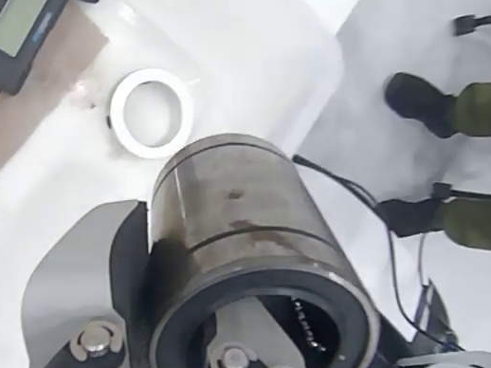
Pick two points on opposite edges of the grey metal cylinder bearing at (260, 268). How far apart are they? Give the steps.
Physical size ≈ 4.9 cm
Endpoints: (152, 277), (348, 262)
Apparent size = √((348 − 152)² + (277 − 262)²) = 197 px
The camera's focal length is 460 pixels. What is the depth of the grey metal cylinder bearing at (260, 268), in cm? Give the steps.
Depth = focal length × physical size / apparent size = 460 × 4.9 / 197 = 11.4 cm
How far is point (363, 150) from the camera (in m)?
1.223
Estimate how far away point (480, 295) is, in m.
1.465
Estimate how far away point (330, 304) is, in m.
0.107
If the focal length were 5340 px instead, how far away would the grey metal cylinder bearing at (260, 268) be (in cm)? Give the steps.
Depth = focal length × physical size / apparent size = 5340 × 4.9 / 197 = 132.8 cm
